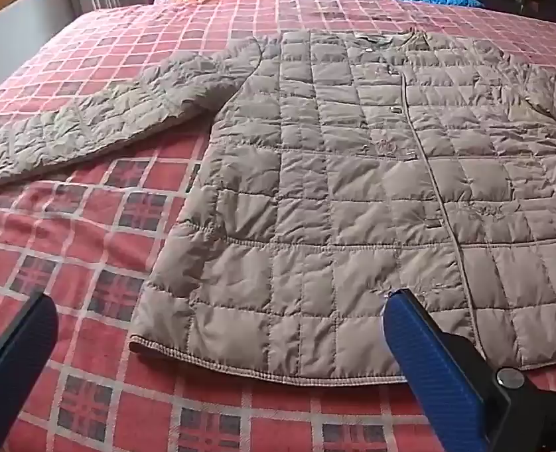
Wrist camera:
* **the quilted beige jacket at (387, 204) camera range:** 36.7cm.
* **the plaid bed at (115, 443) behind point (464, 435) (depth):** 16.5cm.
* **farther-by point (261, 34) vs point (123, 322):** 37.8cm.
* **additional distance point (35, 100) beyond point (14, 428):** 32.6cm.
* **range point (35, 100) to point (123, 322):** 46.7cm.
